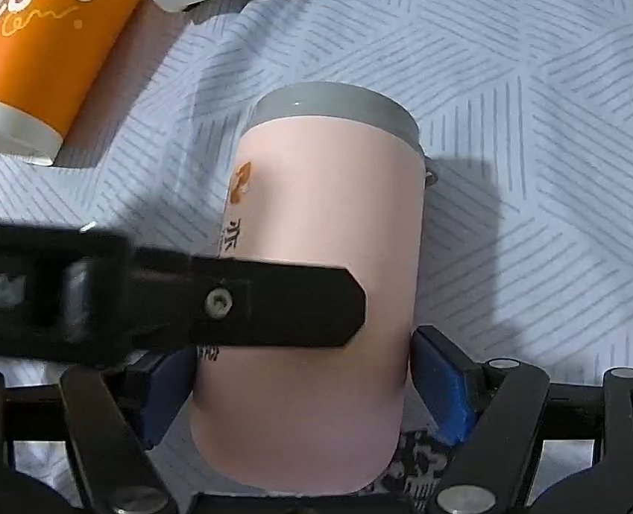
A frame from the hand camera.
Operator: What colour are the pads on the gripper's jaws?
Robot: Dark blue
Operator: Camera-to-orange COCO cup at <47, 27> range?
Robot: The orange COCO cup at <47, 27> appears at a camera distance of 0.228 meters.
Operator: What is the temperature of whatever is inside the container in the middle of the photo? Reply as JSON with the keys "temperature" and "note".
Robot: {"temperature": null, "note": "The photo can't show the temperature of the contents."}
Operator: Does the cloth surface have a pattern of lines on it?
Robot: Yes, it does
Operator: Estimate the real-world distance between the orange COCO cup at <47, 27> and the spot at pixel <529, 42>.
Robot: Straight-line distance, the orange COCO cup at <47, 27> to the spot at pixel <529, 42>: 0.222 meters.
